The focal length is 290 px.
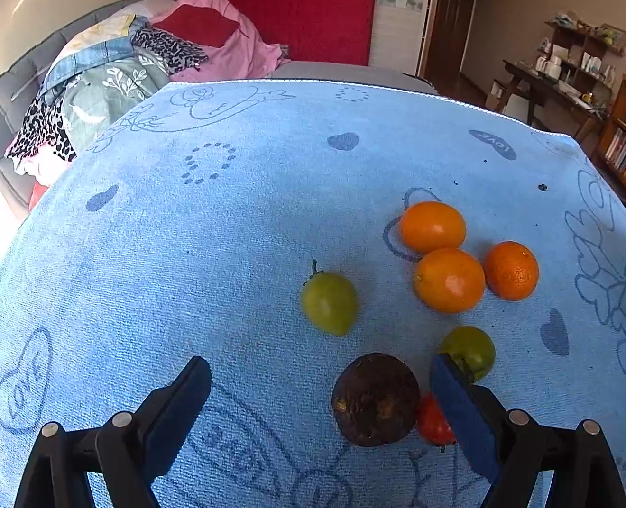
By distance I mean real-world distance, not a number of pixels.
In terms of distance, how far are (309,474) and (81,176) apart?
0.34 meters

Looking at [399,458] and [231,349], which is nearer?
[399,458]

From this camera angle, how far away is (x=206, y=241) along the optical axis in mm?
182

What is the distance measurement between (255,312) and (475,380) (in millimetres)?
120

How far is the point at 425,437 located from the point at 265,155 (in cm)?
24.1

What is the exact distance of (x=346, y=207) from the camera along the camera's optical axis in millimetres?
210

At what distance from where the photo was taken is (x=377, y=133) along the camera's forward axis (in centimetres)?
29.0

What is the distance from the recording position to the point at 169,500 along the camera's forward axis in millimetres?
85

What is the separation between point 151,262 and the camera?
169 millimetres

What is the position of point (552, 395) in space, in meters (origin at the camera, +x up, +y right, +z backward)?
(-0.084, 0.148, -0.118)

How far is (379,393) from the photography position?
0.345ft

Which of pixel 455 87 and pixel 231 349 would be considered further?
pixel 455 87

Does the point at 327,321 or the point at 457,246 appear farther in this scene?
the point at 457,246

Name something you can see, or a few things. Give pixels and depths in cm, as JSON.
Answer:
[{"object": "dark brown round fruit", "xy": [375, 399], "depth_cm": 10.4}, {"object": "red tomato", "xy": [432, 421], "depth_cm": 10.2}]

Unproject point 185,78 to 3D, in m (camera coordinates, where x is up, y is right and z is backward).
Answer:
(0.662, -0.473, -0.869)

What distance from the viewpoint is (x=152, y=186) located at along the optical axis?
22.0 centimetres

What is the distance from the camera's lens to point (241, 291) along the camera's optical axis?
0.528 feet

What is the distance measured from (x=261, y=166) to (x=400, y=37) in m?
3.27
